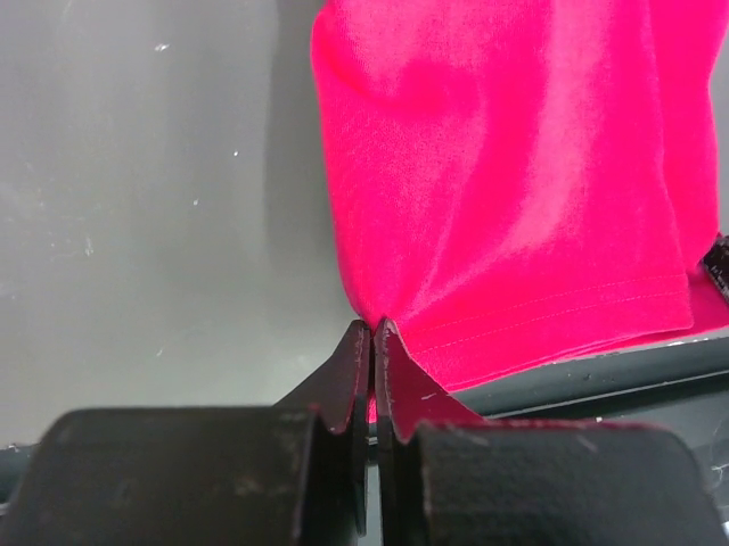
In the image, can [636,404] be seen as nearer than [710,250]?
No

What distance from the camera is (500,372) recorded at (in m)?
0.169

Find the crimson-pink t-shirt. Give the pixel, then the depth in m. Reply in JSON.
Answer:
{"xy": [513, 171], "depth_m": 0.169}

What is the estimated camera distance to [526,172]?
0.557 ft

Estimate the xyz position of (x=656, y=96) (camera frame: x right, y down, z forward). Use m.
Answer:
(0.117, -0.073, 0.180)

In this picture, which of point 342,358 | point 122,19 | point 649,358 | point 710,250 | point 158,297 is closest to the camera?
point 342,358

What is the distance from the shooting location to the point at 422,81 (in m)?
0.156

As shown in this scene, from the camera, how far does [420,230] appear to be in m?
0.159

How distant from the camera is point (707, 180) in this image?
188mm

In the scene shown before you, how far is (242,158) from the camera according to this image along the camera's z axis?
16.3cm

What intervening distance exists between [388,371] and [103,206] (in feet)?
0.398

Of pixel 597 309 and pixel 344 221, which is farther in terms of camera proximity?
pixel 597 309

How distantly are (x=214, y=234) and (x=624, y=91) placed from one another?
0.172m

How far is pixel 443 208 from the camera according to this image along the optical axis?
0.533 ft

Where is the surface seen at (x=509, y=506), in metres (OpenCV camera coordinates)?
(0.009, 0.016, 0.030)

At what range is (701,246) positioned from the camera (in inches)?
7.71

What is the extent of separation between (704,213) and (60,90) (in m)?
0.252

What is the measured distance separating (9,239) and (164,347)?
0.063m
